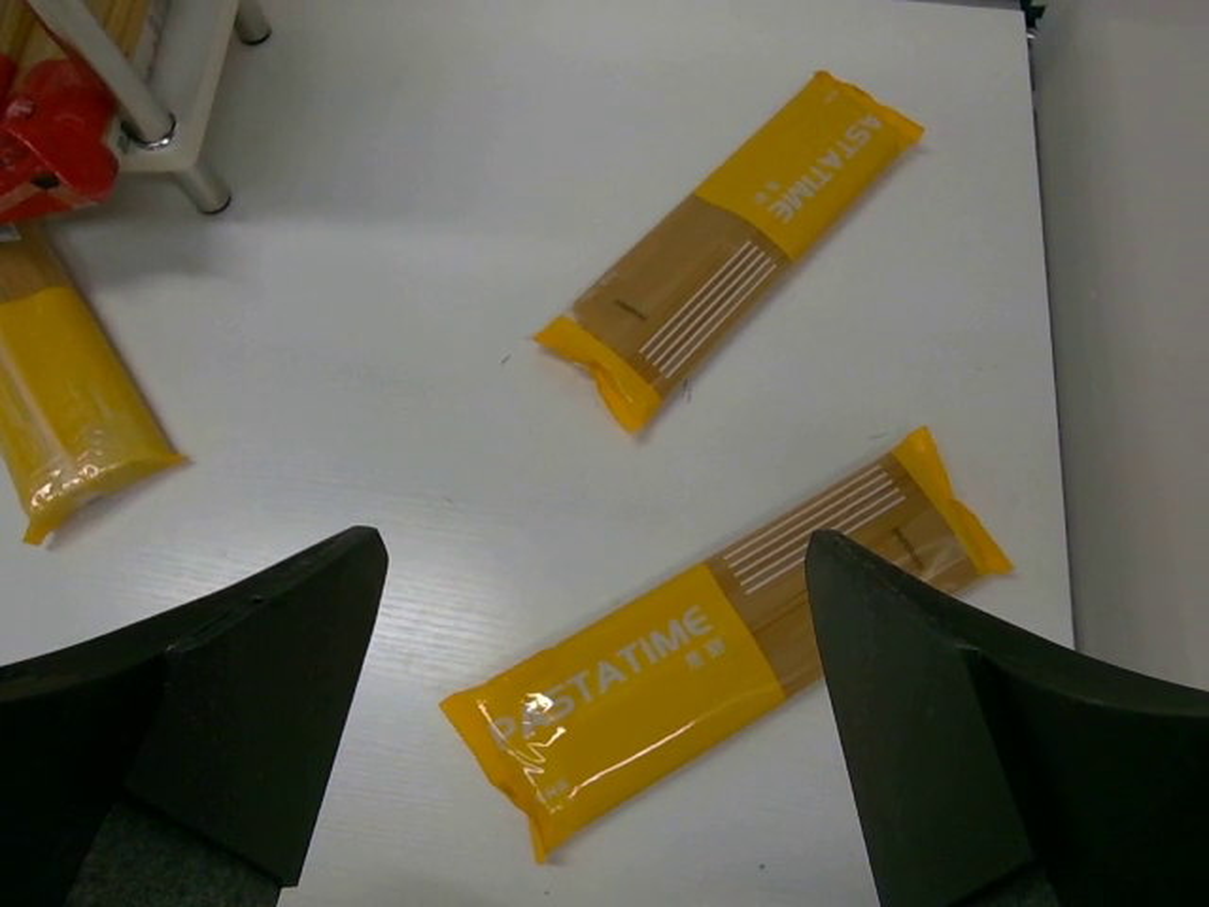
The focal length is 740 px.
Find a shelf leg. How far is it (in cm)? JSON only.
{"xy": [199, 180], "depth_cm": 48.8}
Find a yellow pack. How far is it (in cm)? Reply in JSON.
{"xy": [665, 307], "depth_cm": 46.4}
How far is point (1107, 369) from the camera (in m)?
0.462
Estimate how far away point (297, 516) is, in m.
0.442
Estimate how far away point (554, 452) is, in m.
0.454
